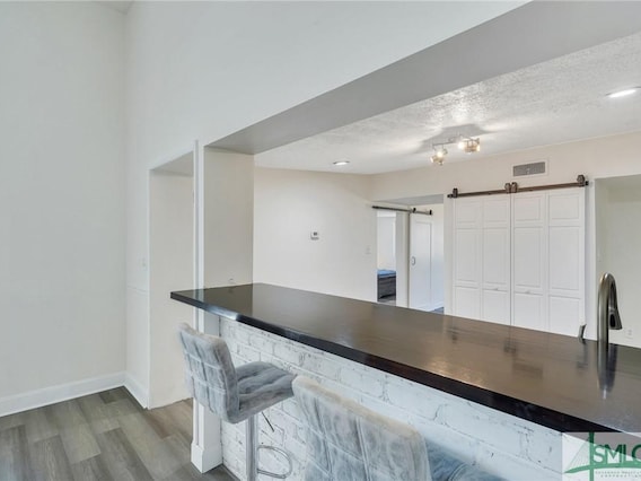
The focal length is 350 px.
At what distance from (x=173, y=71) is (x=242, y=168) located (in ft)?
3.39

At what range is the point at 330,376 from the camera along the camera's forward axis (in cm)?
151

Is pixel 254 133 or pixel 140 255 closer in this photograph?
pixel 254 133

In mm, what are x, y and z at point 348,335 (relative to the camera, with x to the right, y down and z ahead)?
(90, 313, 1164)

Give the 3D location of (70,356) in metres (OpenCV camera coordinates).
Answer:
(-2.32, 1.07, 3.26)

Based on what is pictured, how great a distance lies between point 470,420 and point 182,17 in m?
2.93

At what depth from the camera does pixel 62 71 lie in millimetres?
3244

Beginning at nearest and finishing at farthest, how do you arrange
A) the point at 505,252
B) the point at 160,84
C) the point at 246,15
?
1. the point at 246,15
2. the point at 160,84
3. the point at 505,252

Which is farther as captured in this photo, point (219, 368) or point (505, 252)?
point (505, 252)

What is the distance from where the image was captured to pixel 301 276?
17.5 feet

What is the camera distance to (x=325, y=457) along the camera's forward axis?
90 cm

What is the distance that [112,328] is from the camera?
3.49 metres

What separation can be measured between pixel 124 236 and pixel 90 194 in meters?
0.49

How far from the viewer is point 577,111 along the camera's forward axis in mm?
2928

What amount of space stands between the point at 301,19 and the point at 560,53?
0.98 metres

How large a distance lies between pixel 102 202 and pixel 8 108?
1.02 m

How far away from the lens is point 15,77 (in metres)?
3.01

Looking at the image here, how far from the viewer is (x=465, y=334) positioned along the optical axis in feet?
3.93

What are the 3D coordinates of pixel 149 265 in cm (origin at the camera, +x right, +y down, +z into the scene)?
(-146, 22, 302)

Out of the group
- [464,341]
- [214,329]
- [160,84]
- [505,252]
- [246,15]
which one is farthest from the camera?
[505,252]

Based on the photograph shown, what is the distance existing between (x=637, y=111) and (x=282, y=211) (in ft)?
12.8

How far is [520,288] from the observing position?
4.30 meters

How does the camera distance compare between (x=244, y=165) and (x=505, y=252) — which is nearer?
(x=244, y=165)
